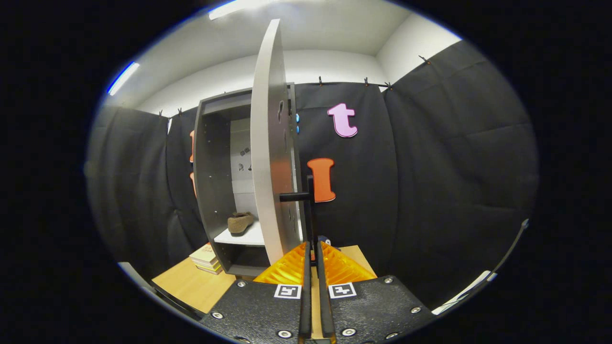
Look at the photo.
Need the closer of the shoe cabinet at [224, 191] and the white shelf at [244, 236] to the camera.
The white shelf
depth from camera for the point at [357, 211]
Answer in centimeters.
Around 94.4 cm
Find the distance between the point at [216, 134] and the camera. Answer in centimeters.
Around 55.0 cm
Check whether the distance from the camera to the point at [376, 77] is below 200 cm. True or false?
True
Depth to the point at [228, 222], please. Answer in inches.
Around 19.3 in
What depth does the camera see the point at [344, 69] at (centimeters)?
Around 102.8 cm
